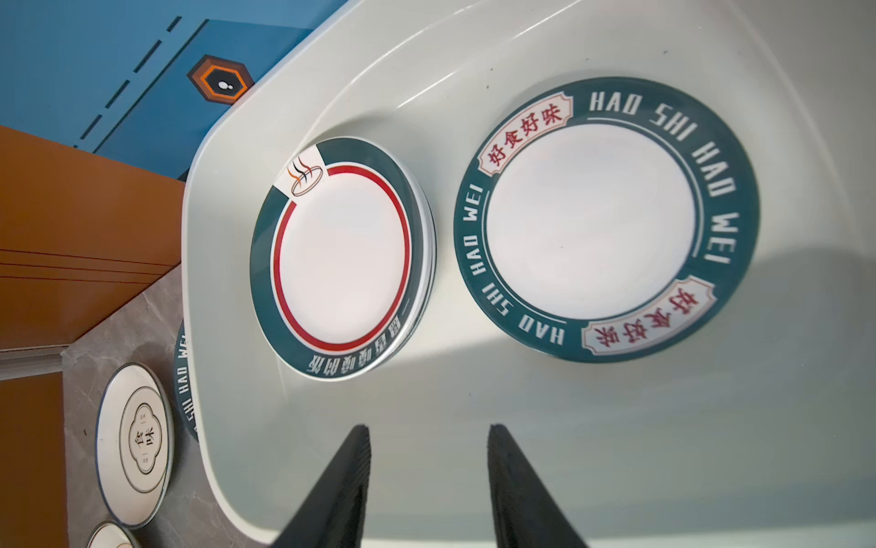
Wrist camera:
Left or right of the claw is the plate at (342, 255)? left
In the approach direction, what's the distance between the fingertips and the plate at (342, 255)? 21.7 centimeters
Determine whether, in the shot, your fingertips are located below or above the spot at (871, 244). below
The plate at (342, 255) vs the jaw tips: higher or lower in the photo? higher
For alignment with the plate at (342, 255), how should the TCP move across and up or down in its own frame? left: 8.2 centimeters and down: 4.3 centimeters
